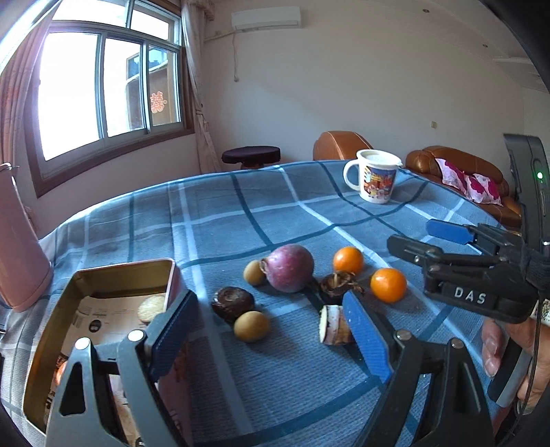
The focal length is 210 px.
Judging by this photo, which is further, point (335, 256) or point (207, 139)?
point (207, 139)

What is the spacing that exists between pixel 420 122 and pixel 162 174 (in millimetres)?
3000

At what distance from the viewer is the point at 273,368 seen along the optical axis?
0.141 metres

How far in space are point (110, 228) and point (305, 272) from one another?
1.107 ft

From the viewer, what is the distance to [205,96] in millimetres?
2059

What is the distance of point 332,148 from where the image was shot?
132.5cm

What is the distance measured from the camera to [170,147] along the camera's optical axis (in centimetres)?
168.3

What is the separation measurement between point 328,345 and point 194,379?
0.114 metres

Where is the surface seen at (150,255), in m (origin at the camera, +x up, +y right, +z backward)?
(-0.030, -0.174, -0.273)

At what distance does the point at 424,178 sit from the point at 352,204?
21.6 centimetres

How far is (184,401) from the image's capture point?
0.341 ft

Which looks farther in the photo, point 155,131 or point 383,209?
point 155,131

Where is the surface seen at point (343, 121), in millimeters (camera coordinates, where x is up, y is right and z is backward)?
(1317, 867, -2077)

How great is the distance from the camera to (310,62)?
5.711 feet

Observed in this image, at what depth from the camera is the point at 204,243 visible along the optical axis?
0.945 feet

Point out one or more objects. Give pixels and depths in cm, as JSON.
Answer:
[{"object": "purple round fruit", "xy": [290, 267], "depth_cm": 18.8}, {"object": "metal tin", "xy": [103, 275], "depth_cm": 18.3}, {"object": "round slice", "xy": [151, 306], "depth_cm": 15.7}]

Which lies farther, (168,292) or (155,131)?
(155,131)

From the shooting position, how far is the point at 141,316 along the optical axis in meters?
0.147
